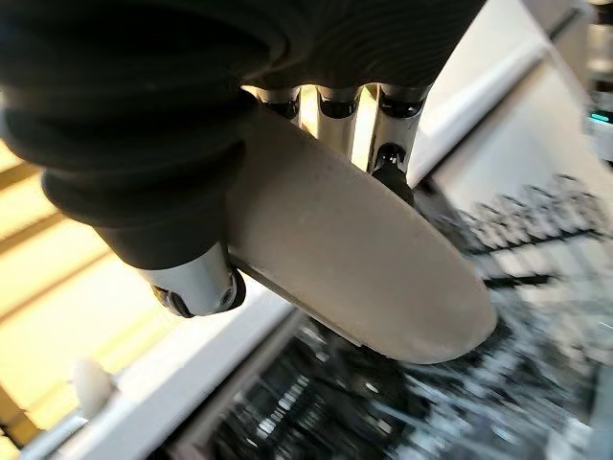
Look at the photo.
[request] Quick check: how far is the surface at 250,146 from the surface at 392,258?
[reply] about 54 millimetres
[request] Is the surface at 392,258 nearer to the point the photo was taken from than the surface at 336,149? True or false?
[reply] true
[request] So how far is the surface at 422,295 from the surface at 335,228?
[reply] about 37 millimetres
